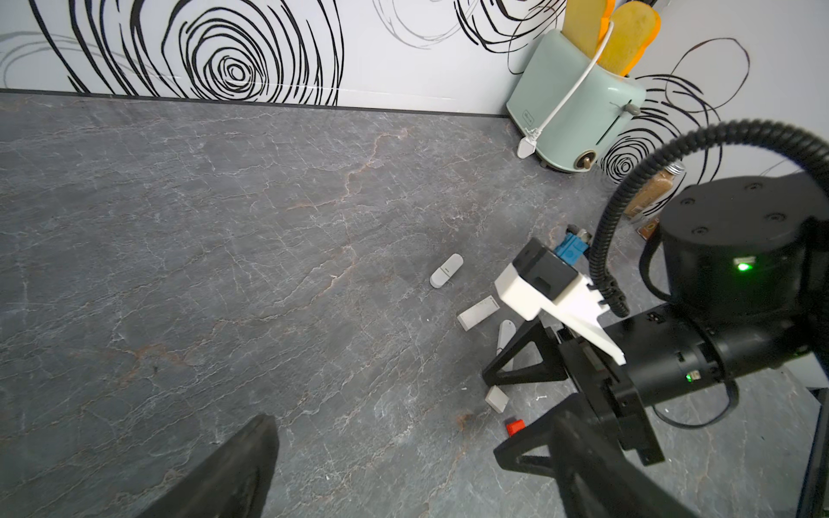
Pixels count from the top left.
If the white usb drive near column 479, row 312 switched sides relative to the gripper, would it end up on the camera's right? no
Which of the small white cap near column 497, row 398 or the white usb drive near column 479, row 312 has the larger y coordinate if y increases upward in the image? the white usb drive
Were the white usb drive near column 479, row 312 dragged directly toward the gripper, would it drift left or right in this view? left
